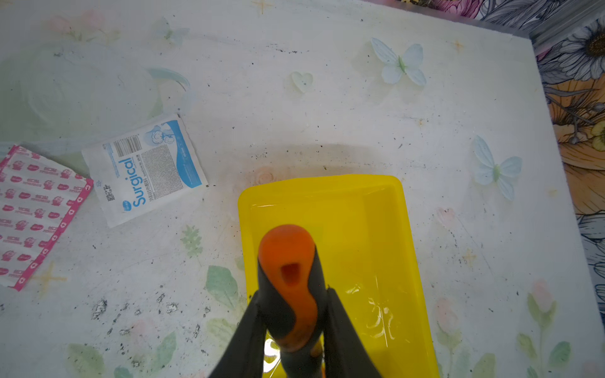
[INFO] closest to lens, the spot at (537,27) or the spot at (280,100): The spot at (280,100).
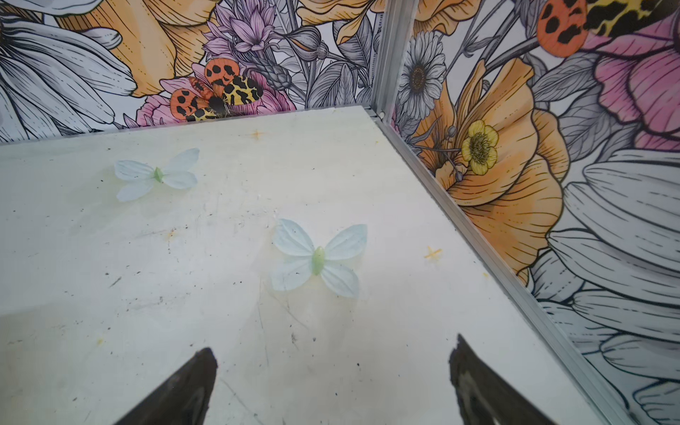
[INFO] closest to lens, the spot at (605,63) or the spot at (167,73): The spot at (605,63).
